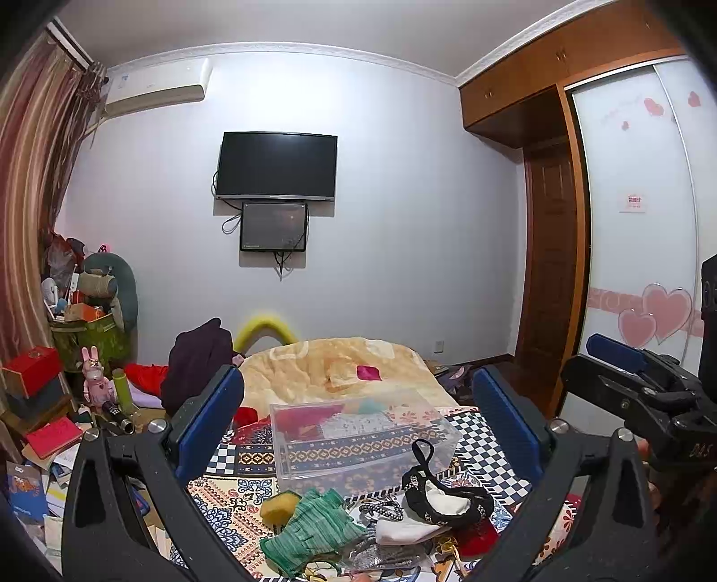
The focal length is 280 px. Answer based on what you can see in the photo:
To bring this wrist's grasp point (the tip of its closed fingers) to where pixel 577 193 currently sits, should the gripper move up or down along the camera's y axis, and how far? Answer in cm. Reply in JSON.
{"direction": "up", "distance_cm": 53.6}

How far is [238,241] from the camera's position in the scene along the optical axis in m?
1.550

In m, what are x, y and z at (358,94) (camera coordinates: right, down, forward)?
(-0.008, -1.398, 1.627)

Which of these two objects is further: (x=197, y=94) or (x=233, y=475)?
(x=197, y=94)

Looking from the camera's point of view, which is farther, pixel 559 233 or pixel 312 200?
pixel 559 233

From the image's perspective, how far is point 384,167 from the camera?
1.754m

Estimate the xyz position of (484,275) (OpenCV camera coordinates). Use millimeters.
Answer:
(1033, -113, 2123)

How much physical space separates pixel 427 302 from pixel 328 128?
4.635ft

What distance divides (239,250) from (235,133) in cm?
75.0

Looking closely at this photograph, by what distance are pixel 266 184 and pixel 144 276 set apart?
0.992 meters

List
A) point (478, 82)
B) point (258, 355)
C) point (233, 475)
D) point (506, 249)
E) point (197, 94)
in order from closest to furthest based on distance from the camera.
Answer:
point (233, 475) < point (258, 355) < point (197, 94) < point (478, 82) < point (506, 249)

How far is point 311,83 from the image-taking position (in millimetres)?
1520

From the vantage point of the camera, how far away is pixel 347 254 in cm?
175.9

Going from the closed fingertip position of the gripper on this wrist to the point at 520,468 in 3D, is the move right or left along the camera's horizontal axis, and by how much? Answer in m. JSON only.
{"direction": "right", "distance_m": 0.054}

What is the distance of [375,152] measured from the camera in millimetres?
1722

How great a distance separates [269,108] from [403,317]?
1.731 metres

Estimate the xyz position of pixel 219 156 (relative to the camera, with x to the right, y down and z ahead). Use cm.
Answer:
(-85.3, -80.4, 138.1)

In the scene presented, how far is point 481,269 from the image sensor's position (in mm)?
2105

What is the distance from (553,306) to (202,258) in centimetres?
260.1

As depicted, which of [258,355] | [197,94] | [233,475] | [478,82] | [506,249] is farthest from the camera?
[506,249]

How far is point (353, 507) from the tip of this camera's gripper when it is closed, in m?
0.296

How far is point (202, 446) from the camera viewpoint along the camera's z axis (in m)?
0.069

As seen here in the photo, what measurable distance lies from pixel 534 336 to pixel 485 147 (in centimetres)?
171.0

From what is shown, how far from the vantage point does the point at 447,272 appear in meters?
2.000

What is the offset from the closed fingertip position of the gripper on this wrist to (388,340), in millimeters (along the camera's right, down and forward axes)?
(205, 328, 1797)

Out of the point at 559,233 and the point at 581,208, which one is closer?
the point at 581,208

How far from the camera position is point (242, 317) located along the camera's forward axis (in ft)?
5.280
